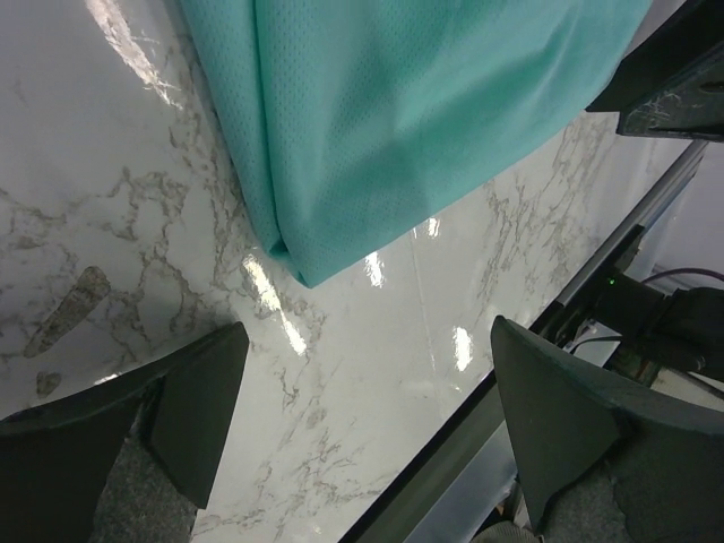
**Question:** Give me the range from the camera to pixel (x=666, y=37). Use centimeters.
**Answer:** About 23.7 centimeters

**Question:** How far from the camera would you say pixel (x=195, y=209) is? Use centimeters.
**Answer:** About 11.9 centimeters

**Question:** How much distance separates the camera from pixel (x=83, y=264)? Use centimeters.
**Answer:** About 10.5 centimeters

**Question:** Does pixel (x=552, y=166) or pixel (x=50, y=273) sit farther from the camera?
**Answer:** Pixel (x=552, y=166)

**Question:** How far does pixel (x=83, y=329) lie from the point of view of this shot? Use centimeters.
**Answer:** About 11.3 centimeters

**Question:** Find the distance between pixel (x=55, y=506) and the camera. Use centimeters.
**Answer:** About 6.2 centimeters

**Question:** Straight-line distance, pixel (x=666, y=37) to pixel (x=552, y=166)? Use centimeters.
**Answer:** About 8.6 centimeters

